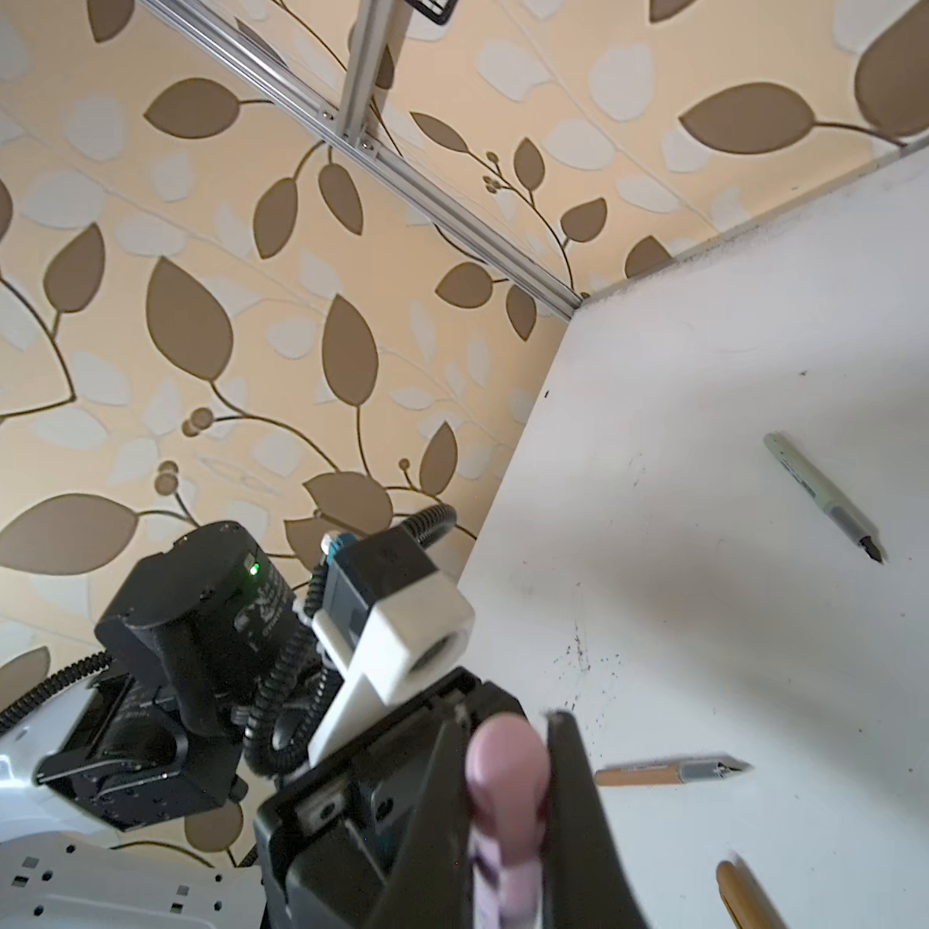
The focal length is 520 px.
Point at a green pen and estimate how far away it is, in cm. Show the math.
Position in the image: (819, 494)
Opposite edges: (766, 434), (886, 557)
Size in pixels = √((886 − 766)² + (557 − 434)²) = 172 px
Real size ≈ 11.5 cm
Depth = focal length × real size ÷ size in pixels = 520 × 11.5 ÷ 172 = 34.8 cm
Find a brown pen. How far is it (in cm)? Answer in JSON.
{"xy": [667, 771], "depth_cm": 34.0}
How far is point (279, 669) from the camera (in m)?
0.214
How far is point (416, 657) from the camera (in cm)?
15.8
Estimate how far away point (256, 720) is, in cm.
20.7
